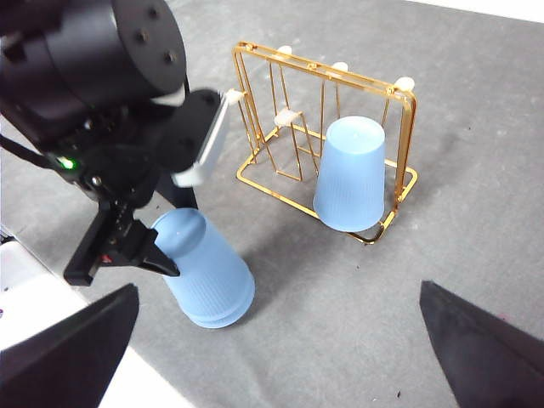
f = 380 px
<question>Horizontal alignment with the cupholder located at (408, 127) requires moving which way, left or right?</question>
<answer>right</answer>
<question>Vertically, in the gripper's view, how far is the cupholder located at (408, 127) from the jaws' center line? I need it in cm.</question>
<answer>up: 0.5</answer>
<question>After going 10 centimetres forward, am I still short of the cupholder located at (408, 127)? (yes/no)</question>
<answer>Yes</answer>
